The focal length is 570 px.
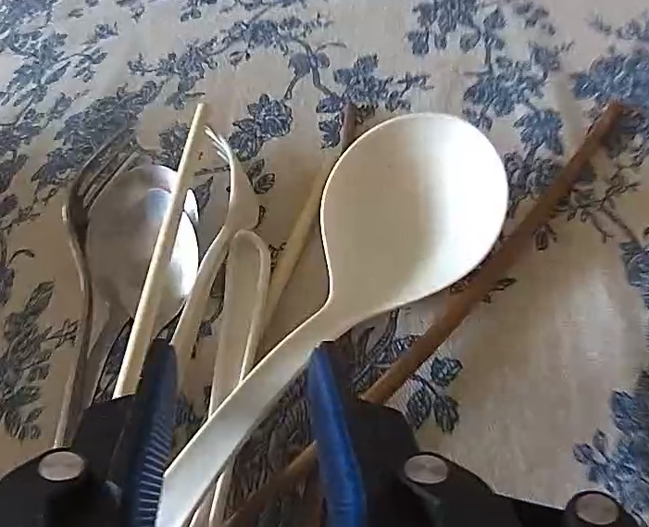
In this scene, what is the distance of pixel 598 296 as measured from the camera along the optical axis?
0.510 feet

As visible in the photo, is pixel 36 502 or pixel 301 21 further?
pixel 301 21

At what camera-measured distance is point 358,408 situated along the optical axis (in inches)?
3.75

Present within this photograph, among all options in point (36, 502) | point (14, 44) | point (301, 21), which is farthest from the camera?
point (14, 44)

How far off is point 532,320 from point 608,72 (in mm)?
124

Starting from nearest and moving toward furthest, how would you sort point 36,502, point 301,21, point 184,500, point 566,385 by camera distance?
point 36,502 → point 184,500 → point 566,385 → point 301,21

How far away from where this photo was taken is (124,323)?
17.6cm

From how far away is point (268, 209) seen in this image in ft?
0.638

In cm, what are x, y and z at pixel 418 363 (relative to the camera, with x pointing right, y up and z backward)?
(2.6, -2.7, -15.2)

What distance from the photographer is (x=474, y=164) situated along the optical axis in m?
0.163

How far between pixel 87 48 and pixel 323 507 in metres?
0.271

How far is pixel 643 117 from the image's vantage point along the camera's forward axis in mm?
193

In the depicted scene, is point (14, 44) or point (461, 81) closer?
point (461, 81)

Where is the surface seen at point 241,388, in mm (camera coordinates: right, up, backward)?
(-19, -29, -131)

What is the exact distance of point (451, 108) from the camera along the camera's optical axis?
21.0 cm

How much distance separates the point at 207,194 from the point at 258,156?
25 mm

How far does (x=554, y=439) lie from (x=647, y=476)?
2.9cm

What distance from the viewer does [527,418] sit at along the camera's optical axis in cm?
14.0

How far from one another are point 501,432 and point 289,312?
7.1 centimetres

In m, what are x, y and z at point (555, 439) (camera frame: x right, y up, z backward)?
(0.061, -0.046, -0.136)

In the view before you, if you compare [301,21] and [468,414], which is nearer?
[468,414]

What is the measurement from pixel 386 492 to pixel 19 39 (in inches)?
13.93

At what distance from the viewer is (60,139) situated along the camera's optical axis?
24.0 cm
